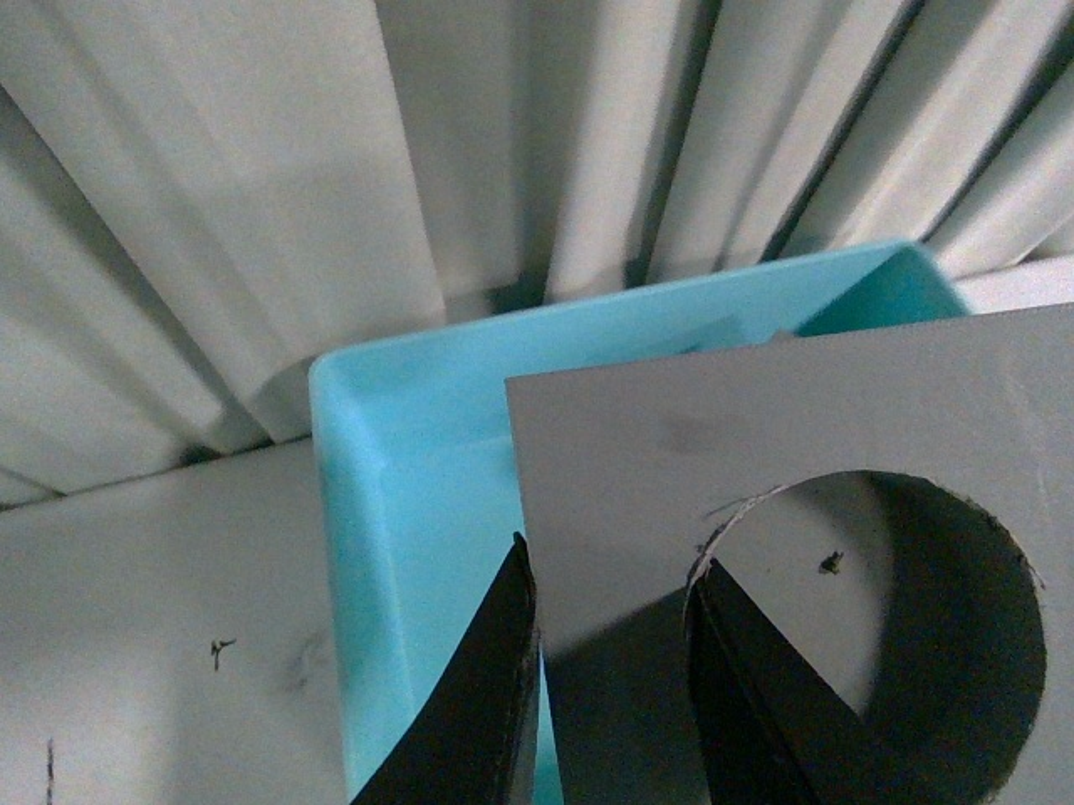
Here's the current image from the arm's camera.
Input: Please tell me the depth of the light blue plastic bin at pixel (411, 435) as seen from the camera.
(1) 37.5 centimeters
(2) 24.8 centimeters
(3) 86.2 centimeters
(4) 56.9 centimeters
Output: 1
